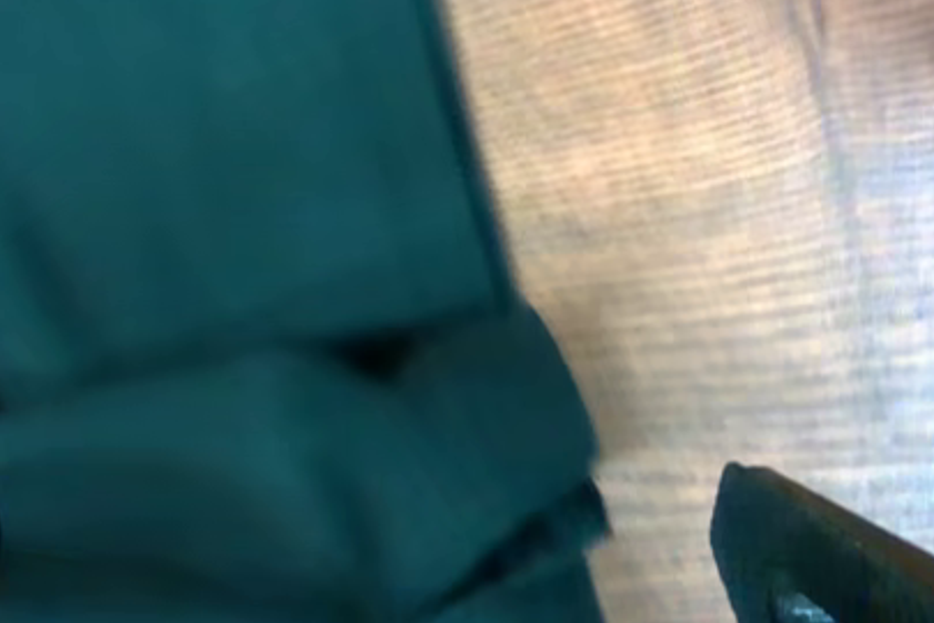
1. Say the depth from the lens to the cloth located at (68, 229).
around 17.1 cm
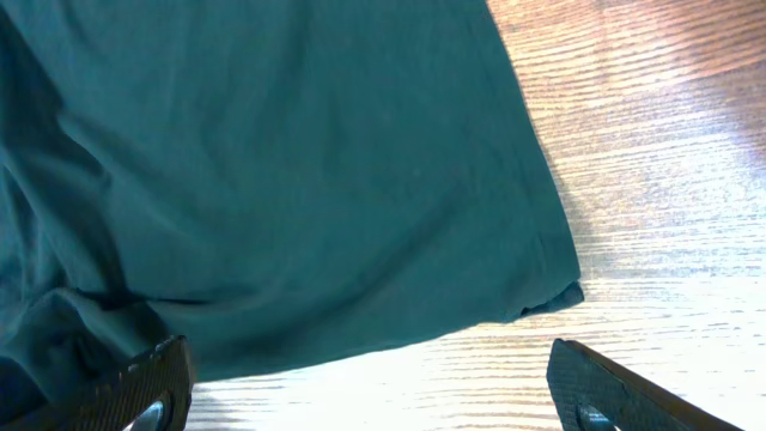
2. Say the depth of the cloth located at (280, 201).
around 26.8 cm
